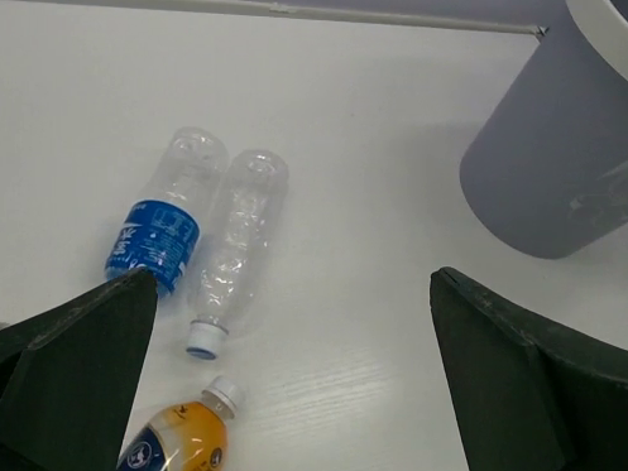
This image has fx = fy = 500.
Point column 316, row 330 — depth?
~0.476 m
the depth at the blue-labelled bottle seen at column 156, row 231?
~0.409 m
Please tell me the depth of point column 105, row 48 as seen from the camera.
~0.580 m
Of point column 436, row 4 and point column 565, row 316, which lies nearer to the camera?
point column 565, row 316
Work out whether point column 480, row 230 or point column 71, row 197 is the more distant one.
point column 480, row 230
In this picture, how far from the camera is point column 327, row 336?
~0.475 m
